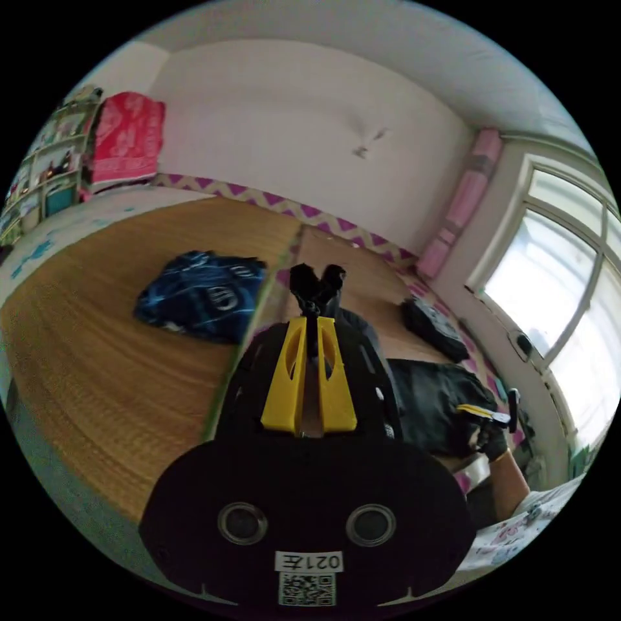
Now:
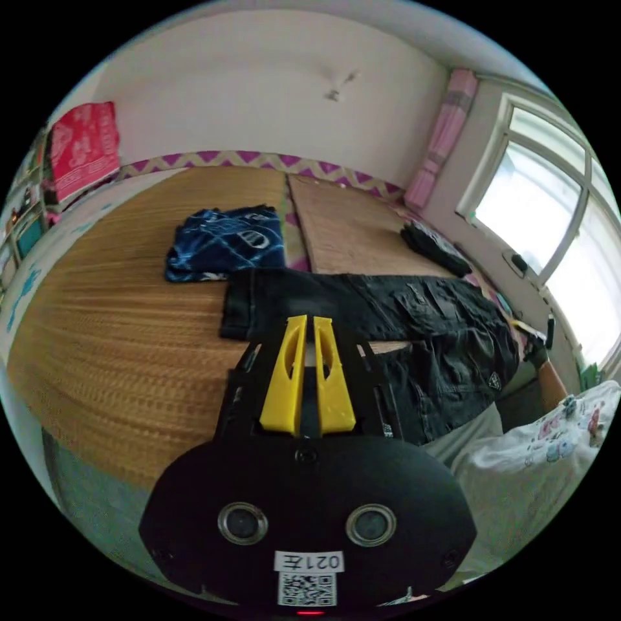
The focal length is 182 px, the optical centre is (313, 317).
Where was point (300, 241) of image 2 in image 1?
[279, 304]
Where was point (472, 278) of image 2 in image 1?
[470, 362]
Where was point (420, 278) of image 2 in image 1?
[405, 362]
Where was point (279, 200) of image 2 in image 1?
[281, 252]
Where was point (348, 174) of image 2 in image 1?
[364, 235]
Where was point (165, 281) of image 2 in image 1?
[133, 317]
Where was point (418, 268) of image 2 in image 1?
[407, 350]
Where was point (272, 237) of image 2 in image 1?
[241, 299]
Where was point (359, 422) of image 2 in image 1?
on the gripper
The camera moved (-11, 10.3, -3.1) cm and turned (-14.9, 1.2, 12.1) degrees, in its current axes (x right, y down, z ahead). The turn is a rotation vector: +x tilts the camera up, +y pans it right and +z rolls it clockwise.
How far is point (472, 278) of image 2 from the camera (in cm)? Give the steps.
Same point in image 1: (470, 362)
Lens distortion: too large to triangulate
Estimated depth ≈ 105.0 cm
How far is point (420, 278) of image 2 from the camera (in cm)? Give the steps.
Same point in image 1: (405, 362)
Lens distortion: too large to triangulate
Estimated depth ≈ 71.3 cm
